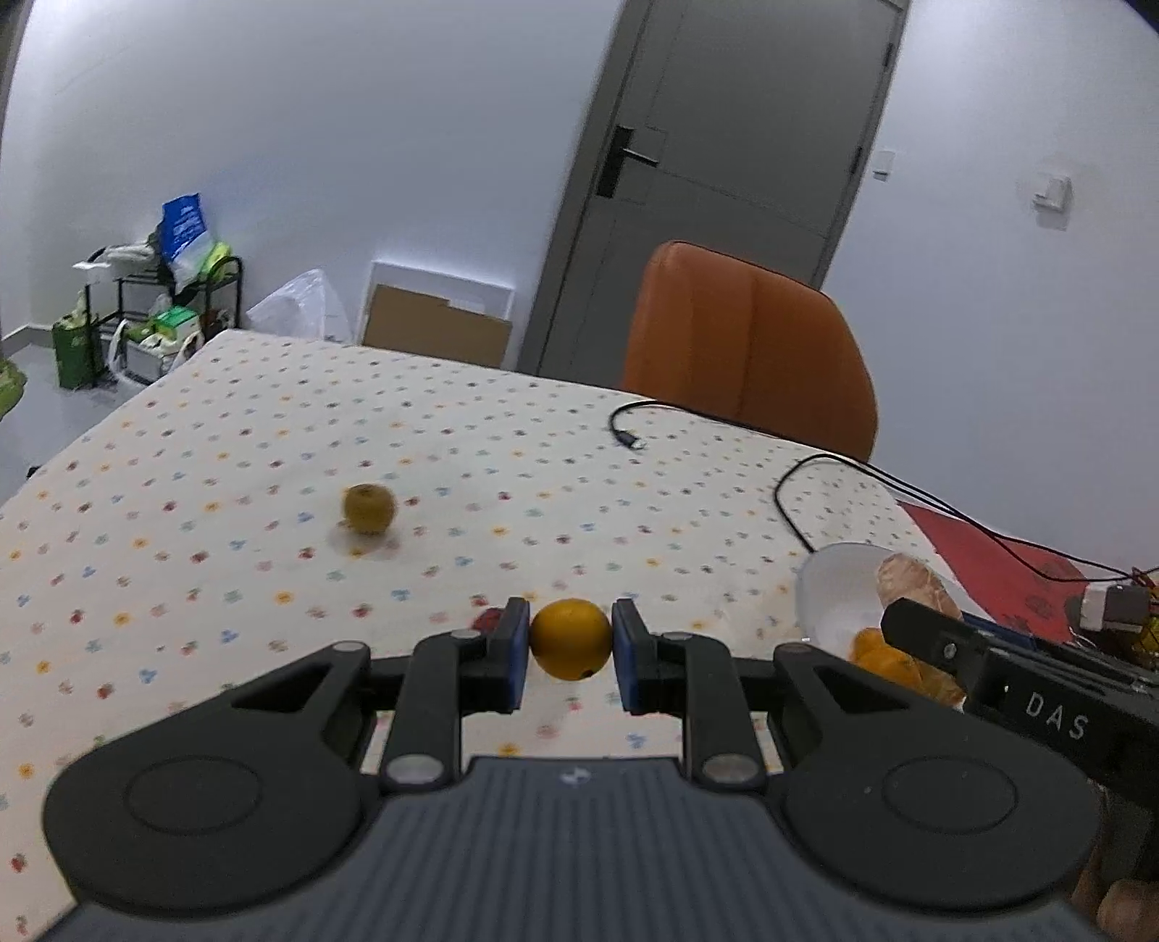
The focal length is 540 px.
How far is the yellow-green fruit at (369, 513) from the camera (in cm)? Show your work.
Physical span ≈ 2.6 cm
Edge pixels: (369, 484), (369, 535)
Span in the image = 535 − 484 = 51 px
Depth = focal length × physical span / span in the image = 540 × 2.6 / 51 = 27.5 cm
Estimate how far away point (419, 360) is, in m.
0.47
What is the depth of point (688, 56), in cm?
120.4
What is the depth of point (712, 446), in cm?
48.4
